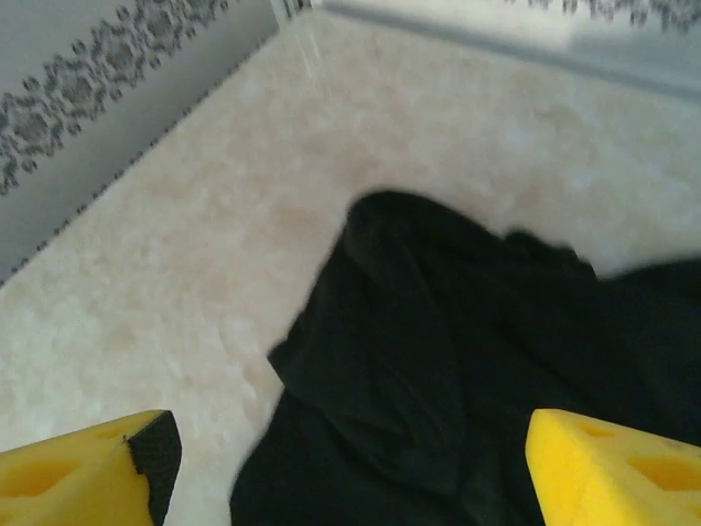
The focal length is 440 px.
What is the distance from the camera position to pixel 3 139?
0.423 meters

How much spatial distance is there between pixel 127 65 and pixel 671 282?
0.553 meters

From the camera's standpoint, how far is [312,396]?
28.7 centimetres

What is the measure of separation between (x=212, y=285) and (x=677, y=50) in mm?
452

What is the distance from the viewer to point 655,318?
0.867 feet

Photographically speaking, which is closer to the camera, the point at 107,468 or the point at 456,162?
the point at 107,468

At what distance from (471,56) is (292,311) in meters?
0.329

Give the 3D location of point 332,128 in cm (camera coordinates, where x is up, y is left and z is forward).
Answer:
(13.7, 1.9, 44.4)

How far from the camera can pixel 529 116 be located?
400 millimetres

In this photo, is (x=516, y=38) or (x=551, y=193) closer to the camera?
(x=551, y=193)

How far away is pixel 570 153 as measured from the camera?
369 mm

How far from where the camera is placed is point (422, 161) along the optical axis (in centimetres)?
39.7

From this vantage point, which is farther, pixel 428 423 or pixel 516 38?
pixel 516 38

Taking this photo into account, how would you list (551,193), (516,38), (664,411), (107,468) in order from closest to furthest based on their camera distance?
(107,468) < (664,411) < (551,193) < (516,38)

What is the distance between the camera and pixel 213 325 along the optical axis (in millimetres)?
356

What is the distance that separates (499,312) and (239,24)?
0.508 meters

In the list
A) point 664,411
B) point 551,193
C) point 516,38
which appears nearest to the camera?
point 664,411

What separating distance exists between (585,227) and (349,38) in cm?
35.4

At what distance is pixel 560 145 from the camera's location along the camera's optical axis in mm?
376

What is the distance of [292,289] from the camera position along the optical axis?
358 mm

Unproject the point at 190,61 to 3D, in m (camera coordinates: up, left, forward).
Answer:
(0.249, 0.198, 0.535)

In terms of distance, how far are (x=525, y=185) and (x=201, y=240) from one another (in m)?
0.292

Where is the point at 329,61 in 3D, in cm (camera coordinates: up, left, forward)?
(23.4, 2.5, 50.3)
